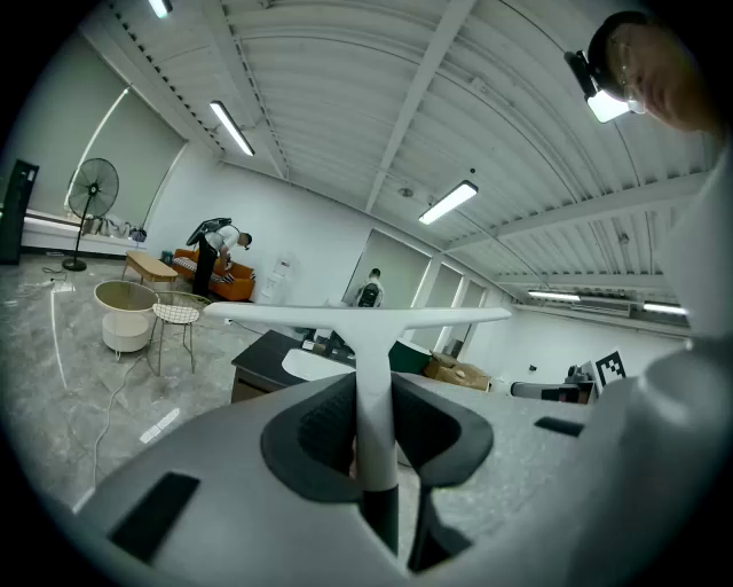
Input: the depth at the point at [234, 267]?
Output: It's 282.3 centimeters away.
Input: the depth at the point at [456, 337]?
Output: It's 424.2 centimeters away.
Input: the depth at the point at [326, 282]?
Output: It's 336.1 centimeters away.
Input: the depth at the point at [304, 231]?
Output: It's 321.1 centimeters away.
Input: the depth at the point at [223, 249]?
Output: It's 208.0 centimeters away.
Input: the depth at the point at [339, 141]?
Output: It's 178.8 centimeters away.
